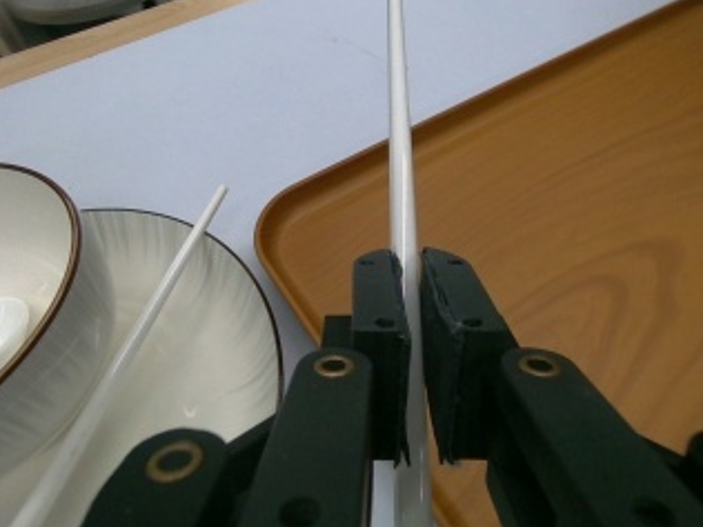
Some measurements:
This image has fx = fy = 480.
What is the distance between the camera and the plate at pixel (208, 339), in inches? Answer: 7.5
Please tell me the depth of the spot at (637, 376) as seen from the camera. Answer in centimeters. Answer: 17.7
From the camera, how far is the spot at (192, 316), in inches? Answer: 7.8
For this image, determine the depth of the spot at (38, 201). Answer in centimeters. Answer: 16.5
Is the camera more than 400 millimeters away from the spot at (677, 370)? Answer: No
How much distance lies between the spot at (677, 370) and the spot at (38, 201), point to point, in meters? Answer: 0.236
